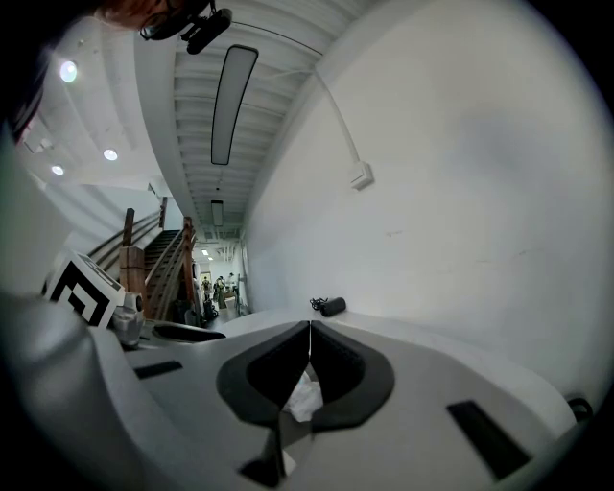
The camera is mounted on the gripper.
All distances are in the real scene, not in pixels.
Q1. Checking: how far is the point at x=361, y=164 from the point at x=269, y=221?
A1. The distance of the point at x=361, y=164 from the point at x=269, y=221 is about 127.4 cm.

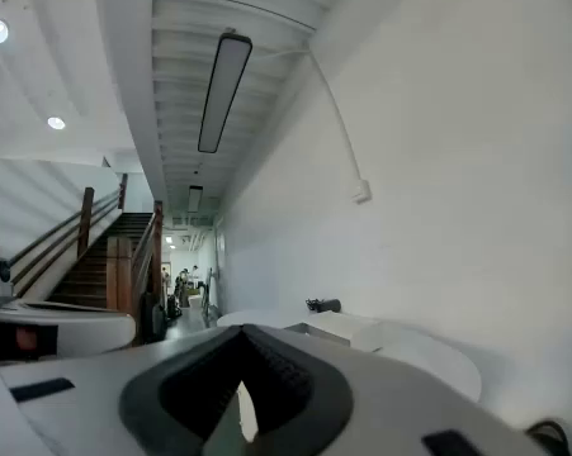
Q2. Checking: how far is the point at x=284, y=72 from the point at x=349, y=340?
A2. The distance of the point at x=284, y=72 from the point at x=349, y=340 is about 187.8 cm.

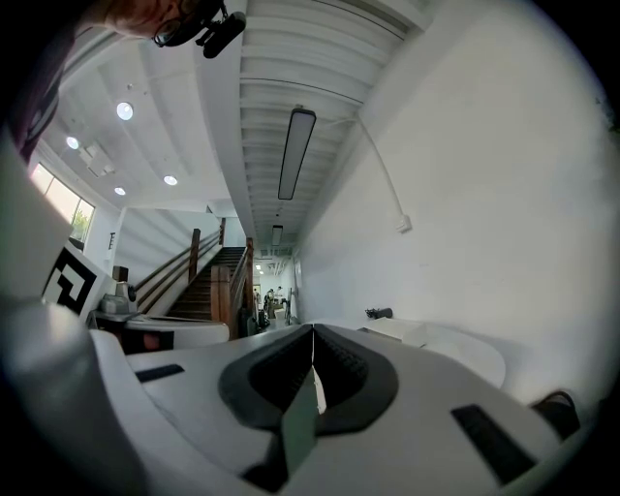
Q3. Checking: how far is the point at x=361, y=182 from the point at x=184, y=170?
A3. The distance of the point at x=361, y=182 from the point at x=184, y=170 is about 397.3 cm.

